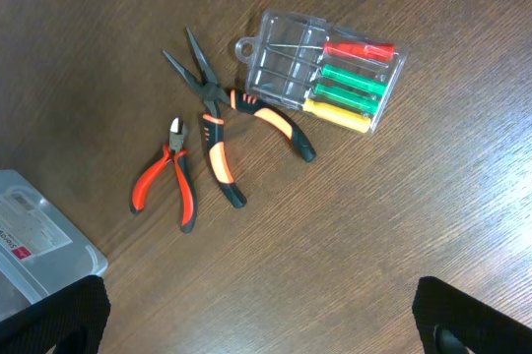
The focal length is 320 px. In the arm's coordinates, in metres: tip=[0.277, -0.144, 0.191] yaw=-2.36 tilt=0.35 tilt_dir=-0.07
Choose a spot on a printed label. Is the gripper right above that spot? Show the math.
Printed label: at (7, 214)
Where the gripper would land: (313, 179)
Offset right in the image ≈ -0.289 m
Offset up in the image ≈ -0.040 m
Image right, in the arm's axes = (cos(yaw), sin(yaw)) = (cos(-2.36), sin(-2.36)) = (-0.710, -0.704)
Image up, in the arm's axes = (-sin(yaw), cos(yaw)) = (0.704, -0.710)
Move = offset right * image right + offset up * image up = -0.289 * (-0.710, -0.704) + (-0.040) * (0.704, -0.710) = (0.177, 0.232) m
Target = tip + move = (0.277, -0.144) + (0.177, 0.232) = (0.454, 0.088) m
Distance to move = sqrt(0.177^2 + 0.232^2) = 0.292 m
Lined up (within 0.02 m)? 0.292 >= 0.02, so no
